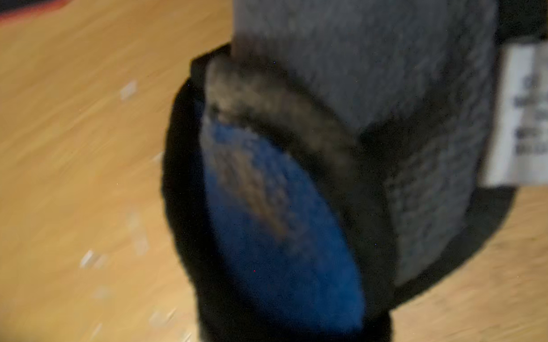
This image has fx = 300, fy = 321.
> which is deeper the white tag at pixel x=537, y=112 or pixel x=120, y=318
pixel x=120, y=318
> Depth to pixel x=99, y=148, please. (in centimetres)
19.8 cm
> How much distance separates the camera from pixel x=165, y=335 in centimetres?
20.2 cm
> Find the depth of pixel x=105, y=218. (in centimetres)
20.1 cm
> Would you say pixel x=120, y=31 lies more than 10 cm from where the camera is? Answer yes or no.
yes
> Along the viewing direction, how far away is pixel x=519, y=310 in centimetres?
18.2 cm
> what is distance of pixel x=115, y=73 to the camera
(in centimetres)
19.4 cm
